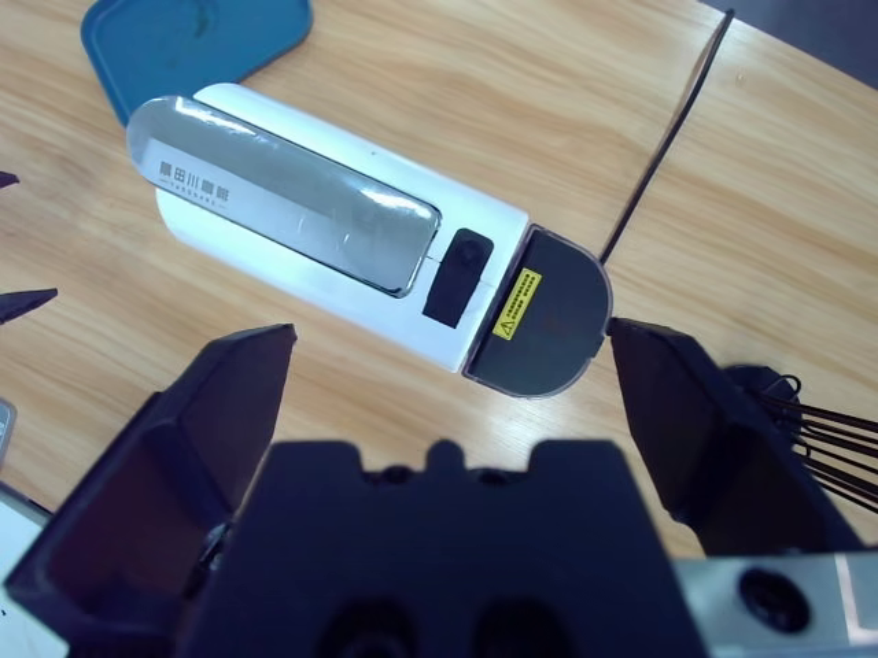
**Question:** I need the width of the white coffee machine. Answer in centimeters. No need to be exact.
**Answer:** The white coffee machine has a width of 9 cm.

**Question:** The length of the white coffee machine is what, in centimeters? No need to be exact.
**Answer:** Based on the photo, the length of the white coffee machine is estimated at 29 cm.

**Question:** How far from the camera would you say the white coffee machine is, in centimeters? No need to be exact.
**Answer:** The image puts the white coffee machine at a depth of 21 cm.

